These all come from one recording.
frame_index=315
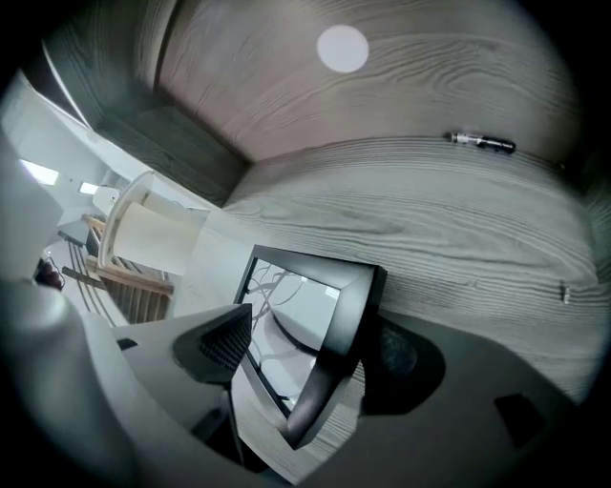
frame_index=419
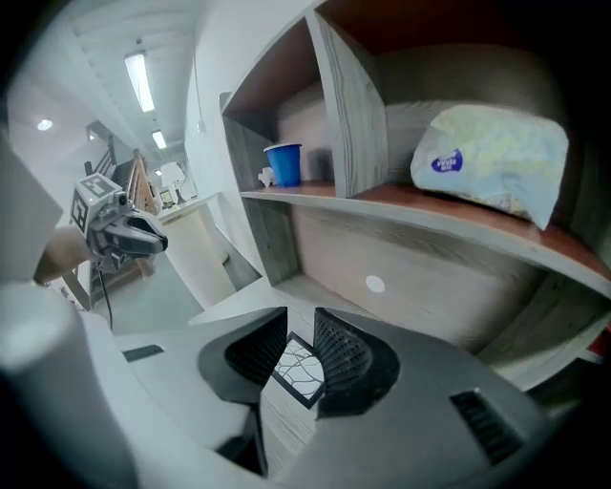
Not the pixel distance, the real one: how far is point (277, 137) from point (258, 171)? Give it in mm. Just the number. 109
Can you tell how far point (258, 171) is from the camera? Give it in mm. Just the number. 370
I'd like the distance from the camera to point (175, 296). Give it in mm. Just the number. 1340
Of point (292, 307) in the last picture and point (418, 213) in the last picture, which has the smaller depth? point (418, 213) in the last picture
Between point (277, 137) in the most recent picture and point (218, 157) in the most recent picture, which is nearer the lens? point (277, 137) in the most recent picture
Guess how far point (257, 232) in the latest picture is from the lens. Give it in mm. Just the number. 423
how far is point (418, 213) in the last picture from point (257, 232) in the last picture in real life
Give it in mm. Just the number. 401
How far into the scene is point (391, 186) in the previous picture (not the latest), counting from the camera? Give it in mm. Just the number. 127
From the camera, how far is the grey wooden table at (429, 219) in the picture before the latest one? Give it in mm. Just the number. 99
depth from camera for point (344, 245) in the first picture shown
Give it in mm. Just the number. 133
